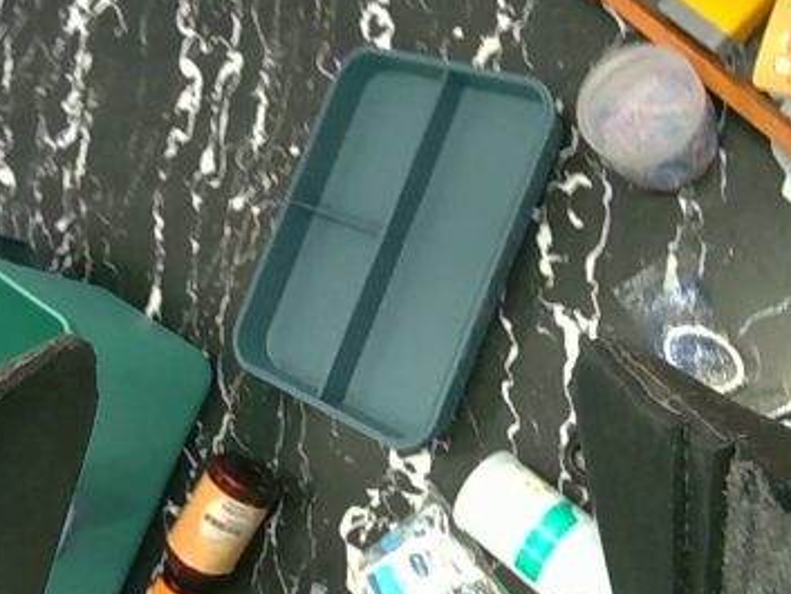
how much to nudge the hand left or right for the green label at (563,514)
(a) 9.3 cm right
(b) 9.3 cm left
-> a
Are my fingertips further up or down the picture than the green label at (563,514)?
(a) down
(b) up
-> b
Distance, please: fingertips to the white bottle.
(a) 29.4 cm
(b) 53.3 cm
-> a
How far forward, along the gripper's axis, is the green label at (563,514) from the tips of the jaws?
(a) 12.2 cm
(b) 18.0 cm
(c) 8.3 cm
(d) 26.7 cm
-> c
